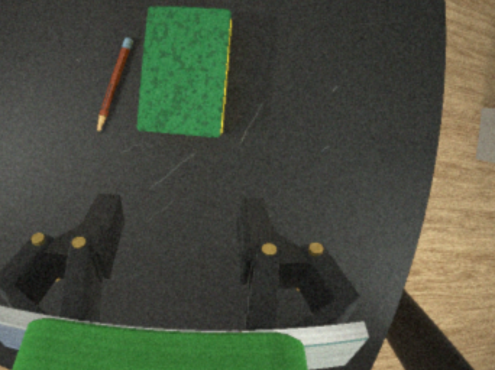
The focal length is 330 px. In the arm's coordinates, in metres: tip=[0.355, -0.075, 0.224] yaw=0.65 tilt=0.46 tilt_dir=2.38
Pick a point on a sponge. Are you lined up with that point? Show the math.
Sponge: at (184, 71)
Where the gripper would land: (209, 159)
Error right in the picture ≈ -0.016 m
Error up in the picture ≈ 0.068 m
Picture right, in the arm's axes = (cos(yaw), sin(yaw)) = (cos(0.65), sin(0.65)) = (0.796, 0.605)
Picture up, in the arm's axes = (-sin(yaw), cos(yaw)) = (-0.605, 0.796)
Move = error right × picture right + error up × picture up = -0.016 × (0.796, 0.605) + 0.068 × (-0.605, 0.796) = (-0.054, 0.044) m
Target = tip + move = (0.355, -0.075) + (-0.054, 0.044) = (0.301, -0.031) m
Distance to move = √((-0.054)² + 0.044²) = 0.070 m
Lined up (within 0.02 m)? 0.070 ≥ 0.02, so no
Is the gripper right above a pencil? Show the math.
Pencil: at (115, 81)
Where the gripper would land: (209, 159)
Error right in the picture ≈ -0.079 m
Error up in the picture ≈ 0.064 m
Picture right, in the arm's axes = (cos(yaw), sin(yaw)) = (cos(0.65), sin(0.65)) = (0.796, 0.605)
Picture up, in the arm's axes = (-sin(yaw), cos(yaw)) = (-0.605, 0.796)
Move = error right × picture right + error up × picture up = -0.079 × (0.796, 0.605) + 0.064 × (-0.605, 0.796) = (-0.102, 0.003) m
Target = tip + move = (0.355, -0.075) + (-0.102, 0.003) = (0.253, -0.072) m
Distance to move = √((-0.102)² + 0.003²) = 0.102 m
Lined up (within 0.02 m)? 0.102 ≥ 0.02, so no
